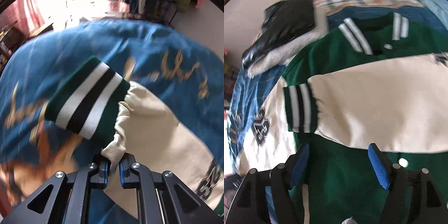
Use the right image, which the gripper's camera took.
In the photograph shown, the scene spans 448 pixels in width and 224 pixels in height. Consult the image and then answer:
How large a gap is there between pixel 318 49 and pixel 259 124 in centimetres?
23.7

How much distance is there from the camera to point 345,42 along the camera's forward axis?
0.199m

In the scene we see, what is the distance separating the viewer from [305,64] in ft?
0.670

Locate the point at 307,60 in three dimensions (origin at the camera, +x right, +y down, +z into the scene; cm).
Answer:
(-6.2, -11.2, 20.7)

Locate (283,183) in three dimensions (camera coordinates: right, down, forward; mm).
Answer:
(-36, 47, 52)

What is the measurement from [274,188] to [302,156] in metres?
0.046

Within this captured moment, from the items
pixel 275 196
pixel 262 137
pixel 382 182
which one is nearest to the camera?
pixel 275 196

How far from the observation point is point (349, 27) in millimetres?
186

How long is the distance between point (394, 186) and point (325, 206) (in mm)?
119

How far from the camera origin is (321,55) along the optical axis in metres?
0.201

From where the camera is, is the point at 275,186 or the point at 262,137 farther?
the point at 262,137

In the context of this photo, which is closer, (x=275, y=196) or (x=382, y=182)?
(x=275, y=196)

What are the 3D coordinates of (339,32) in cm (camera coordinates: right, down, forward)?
(0.7, -18.8, 19.6)

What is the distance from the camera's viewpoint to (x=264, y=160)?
0.640 ft

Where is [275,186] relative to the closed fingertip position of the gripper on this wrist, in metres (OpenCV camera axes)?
(-0.044, 0.005, -0.080)

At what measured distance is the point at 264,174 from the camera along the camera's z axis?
0.202 feet

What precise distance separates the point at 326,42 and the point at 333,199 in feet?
0.953

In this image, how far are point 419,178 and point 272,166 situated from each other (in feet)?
0.836

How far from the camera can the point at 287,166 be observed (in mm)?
69

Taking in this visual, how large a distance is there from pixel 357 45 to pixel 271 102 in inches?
9.33

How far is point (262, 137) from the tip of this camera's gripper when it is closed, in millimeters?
210

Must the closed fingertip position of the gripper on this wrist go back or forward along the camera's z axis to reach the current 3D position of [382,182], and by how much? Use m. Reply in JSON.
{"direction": "back", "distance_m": 0.063}

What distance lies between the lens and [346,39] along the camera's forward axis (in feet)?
0.648

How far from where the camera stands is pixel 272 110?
21.4cm

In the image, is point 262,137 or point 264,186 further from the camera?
point 262,137

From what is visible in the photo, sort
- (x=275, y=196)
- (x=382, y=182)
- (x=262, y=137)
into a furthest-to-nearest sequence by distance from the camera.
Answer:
(x=262, y=137), (x=382, y=182), (x=275, y=196)
